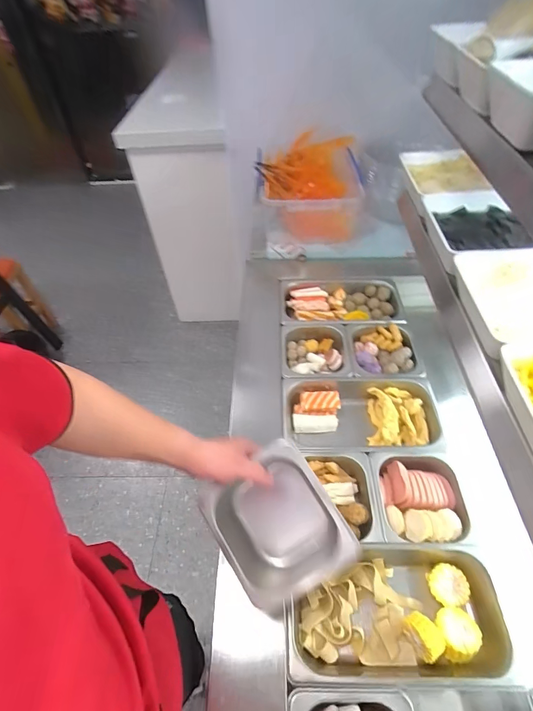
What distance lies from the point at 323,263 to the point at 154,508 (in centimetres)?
110.6

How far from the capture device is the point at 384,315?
1020 mm

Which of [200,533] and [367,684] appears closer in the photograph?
[367,684]

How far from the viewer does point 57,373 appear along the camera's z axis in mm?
360

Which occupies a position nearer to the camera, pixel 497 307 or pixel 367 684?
pixel 367 684

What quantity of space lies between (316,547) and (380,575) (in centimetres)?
17.5

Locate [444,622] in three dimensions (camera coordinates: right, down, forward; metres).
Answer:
(0.272, 0.408, 0.561)

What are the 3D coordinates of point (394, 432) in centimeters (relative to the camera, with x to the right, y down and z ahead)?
(27.1, 16.2, 77.5)

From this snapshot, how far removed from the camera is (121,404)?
0.45 metres

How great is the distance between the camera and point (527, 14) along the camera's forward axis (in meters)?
0.66

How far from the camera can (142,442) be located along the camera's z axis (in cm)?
46.7

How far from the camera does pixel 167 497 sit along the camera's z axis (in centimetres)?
143.9

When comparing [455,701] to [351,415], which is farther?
[351,415]

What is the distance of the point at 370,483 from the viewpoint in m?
0.69

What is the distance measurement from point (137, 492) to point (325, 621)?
1090 millimetres

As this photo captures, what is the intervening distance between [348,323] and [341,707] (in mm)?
731

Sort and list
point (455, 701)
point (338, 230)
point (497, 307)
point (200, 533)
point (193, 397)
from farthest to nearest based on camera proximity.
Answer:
point (193, 397) → point (200, 533) → point (338, 230) → point (497, 307) → point (455, 701)

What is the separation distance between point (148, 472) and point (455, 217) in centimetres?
138.6

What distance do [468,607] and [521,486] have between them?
30.1 centimetres

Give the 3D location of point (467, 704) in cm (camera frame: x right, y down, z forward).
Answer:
(29.5, 51.2, 53.9)

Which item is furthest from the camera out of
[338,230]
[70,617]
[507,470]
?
[338,230]

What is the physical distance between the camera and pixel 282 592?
1.553 ft

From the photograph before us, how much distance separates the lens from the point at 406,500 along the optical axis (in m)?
0.67
